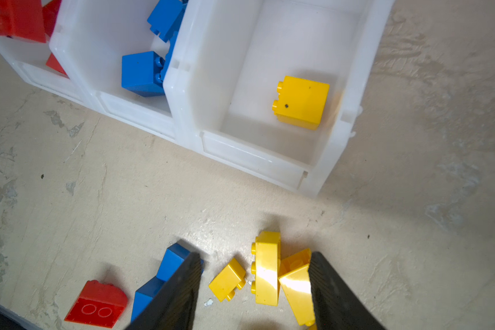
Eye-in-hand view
Distance from the fingertips to the yellow lego near (299, 107): 11.8 centimeters.
Distance from the fingertips to the small blue lego near (142, 65): 20.6 centimeters.
Distance from the fingertips to the red lego near (100, 304): 23.0 centimeters.
